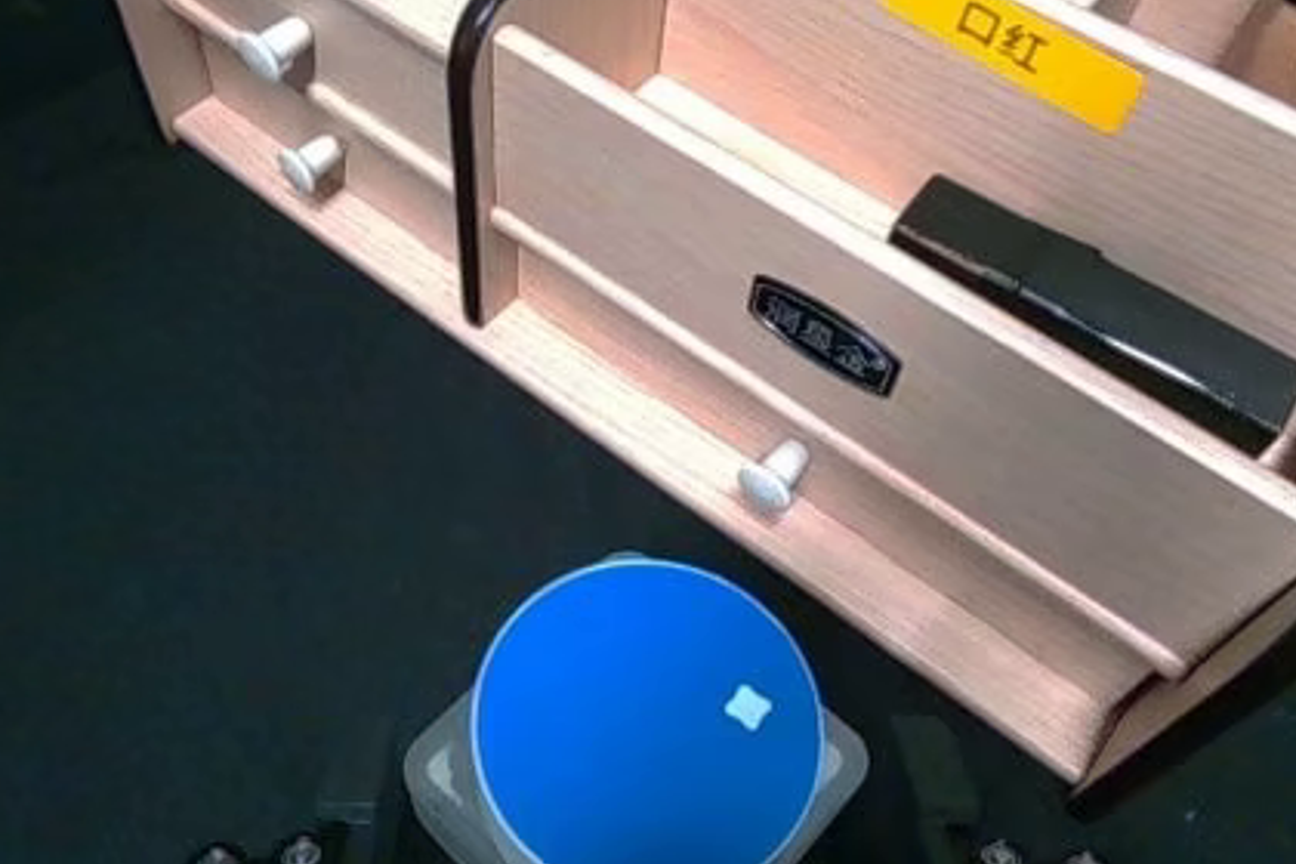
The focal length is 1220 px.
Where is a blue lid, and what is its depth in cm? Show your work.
Position in the image: (643, 723)
Edge pixels: (473, 731), (822, 731)
Size in the image = 822 - 473 = 349 px
Real size ≈ 5.2 cm
Depth = focal length * real size / size in the image = 1220 * 5.2 / 349 = 18.2 cm
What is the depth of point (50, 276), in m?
0.299
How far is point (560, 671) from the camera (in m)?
0.189
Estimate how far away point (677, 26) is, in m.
0.268
